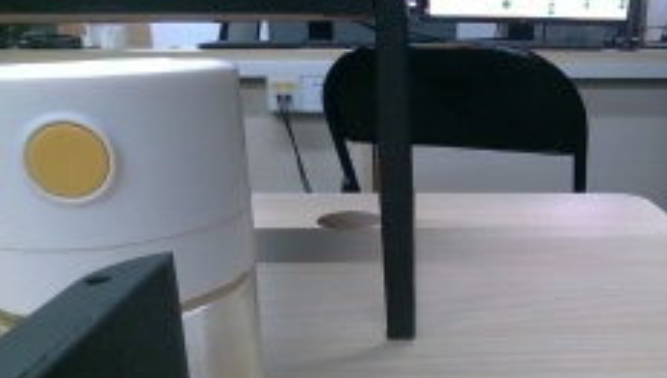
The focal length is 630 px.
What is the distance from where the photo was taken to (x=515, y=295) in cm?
33.6

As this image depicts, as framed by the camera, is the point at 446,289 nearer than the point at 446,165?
Yes

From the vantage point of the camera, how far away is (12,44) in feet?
6.576

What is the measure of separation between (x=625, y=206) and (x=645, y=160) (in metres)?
1.142

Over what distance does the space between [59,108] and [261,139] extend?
1555mm

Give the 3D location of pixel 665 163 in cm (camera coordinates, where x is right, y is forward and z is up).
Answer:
(85.0, 151.7, 7.0)

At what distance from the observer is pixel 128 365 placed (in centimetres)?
7.8

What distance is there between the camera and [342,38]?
201.7 cm

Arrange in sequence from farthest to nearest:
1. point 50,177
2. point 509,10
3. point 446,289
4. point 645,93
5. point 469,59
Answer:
point 509,10
point 645,93
point 469,59
point 446,289
point 50,177

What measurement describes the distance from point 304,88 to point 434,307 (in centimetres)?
134.2

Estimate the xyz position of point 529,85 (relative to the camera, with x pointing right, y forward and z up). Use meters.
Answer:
(0.287, 0.900, 0.153)

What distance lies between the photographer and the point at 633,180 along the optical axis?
1.546 m

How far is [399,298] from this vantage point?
0.293m

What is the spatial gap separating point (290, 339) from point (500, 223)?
0.757 ft

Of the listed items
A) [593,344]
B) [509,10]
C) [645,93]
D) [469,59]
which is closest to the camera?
[593,344]

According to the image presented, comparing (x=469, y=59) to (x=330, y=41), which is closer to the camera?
(x=469, y=59)

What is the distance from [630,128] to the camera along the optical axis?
4.986ft

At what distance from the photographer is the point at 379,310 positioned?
32.8cm

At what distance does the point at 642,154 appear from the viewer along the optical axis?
152.7cm

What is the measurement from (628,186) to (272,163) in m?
0.931

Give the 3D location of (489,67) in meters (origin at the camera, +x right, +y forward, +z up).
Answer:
(0.228, 0.905, 0.176)

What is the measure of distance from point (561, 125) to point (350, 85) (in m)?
0.332

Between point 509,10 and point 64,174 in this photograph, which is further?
point 509,10
